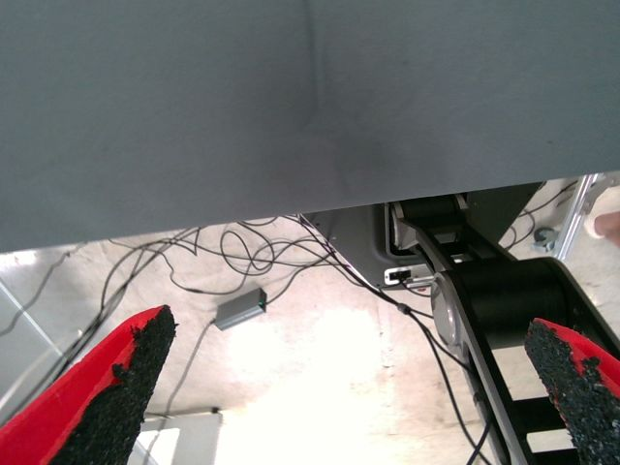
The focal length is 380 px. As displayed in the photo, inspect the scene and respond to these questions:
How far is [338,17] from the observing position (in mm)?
182

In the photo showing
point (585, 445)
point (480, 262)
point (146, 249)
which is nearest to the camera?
point (585, 445)

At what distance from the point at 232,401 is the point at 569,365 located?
1.93 m

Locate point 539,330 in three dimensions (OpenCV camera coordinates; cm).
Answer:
(5.5, 2.3, 9.2)

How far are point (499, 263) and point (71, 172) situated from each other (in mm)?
536

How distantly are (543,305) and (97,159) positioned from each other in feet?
1.73

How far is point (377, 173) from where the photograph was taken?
23.2 centimetres

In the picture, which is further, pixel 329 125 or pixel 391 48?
pixel 329 125

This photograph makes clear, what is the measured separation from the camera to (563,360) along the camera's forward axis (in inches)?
3.25

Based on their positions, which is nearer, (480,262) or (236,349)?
(480,262)

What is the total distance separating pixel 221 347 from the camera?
5.133 ft

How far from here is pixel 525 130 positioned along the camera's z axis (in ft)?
0.72

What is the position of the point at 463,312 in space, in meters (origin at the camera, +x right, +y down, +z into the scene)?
(0.189, 0.098, 0.484)

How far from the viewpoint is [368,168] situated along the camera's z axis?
0.23 meters

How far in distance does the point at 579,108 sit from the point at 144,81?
0.791 feet

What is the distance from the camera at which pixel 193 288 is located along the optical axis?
138.3cm

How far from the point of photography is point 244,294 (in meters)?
1.41
